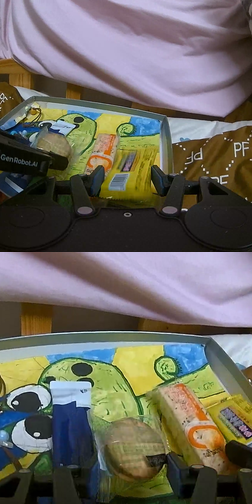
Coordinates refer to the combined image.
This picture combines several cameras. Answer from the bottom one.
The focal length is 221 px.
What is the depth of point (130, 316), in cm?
32.0
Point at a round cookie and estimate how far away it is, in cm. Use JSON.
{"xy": [133, 450], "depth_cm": 14.2}
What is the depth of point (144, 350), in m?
0.29
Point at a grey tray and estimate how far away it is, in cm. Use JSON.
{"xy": [85, 340], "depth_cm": 26.5}
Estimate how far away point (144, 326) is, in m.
0.34
